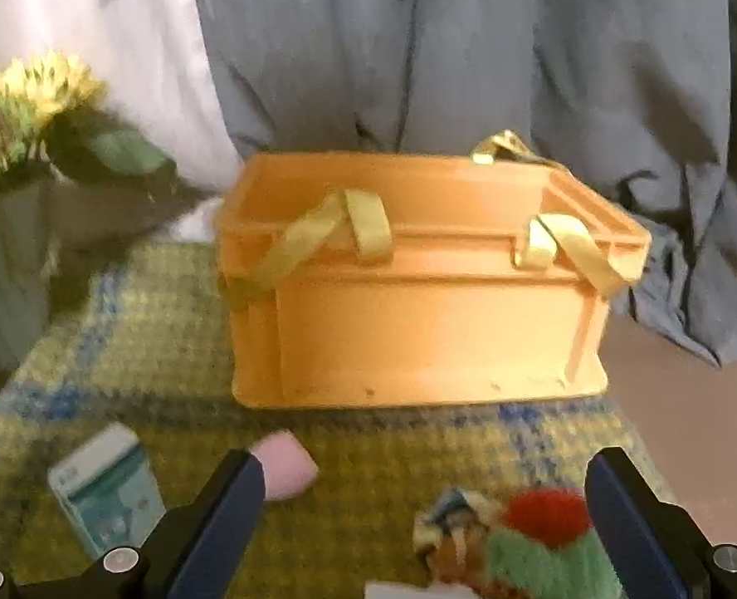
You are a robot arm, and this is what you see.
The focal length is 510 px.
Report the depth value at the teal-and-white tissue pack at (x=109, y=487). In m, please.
about 0.216 m
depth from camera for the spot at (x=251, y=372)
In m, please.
about 0.352 m
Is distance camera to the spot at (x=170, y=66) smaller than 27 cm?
no
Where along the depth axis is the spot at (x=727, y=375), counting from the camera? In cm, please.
about 41.4 cm
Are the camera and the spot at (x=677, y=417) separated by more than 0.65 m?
no
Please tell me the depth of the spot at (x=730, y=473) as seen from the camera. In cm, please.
about 30.1 cm
